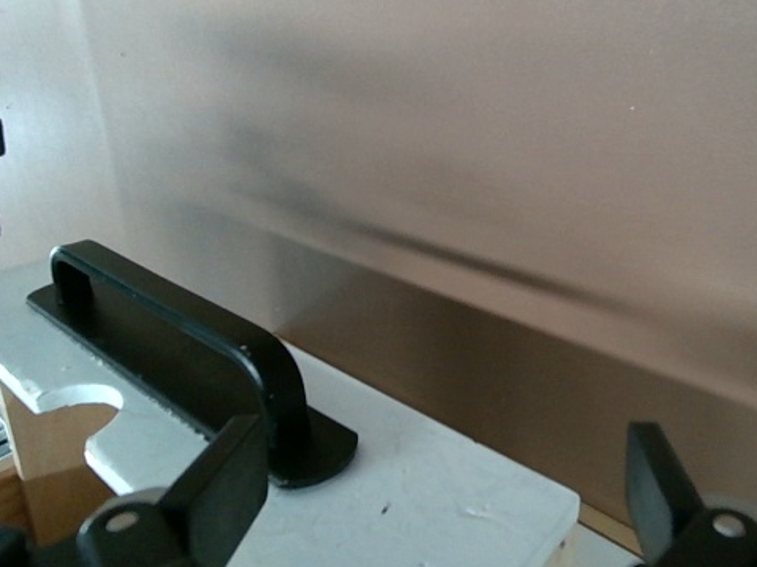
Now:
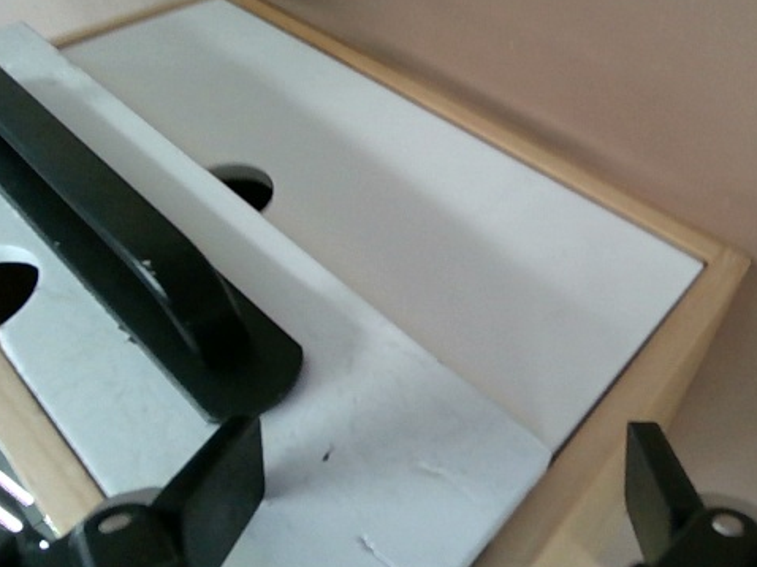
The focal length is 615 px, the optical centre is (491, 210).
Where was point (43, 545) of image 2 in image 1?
on the gripper
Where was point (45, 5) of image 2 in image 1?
hidden
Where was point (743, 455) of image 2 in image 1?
out of view
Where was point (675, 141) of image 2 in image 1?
hidden
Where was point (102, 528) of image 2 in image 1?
on the gripper
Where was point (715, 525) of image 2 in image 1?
on the gripper
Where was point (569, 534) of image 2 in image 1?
out of view
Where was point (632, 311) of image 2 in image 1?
out of view
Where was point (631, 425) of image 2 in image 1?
on the gripper
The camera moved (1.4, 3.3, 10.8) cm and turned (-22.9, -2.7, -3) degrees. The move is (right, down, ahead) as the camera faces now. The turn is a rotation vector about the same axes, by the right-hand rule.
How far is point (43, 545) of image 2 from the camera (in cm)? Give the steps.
Same point in image 1: it moves with the camera, so can't triangulate
Estimated depth ≈ 10.7 cm
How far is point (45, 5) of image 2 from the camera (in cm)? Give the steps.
Same point in image 1: hidden, so can't triangulate
Estimated depth ≈ 64.8 cm
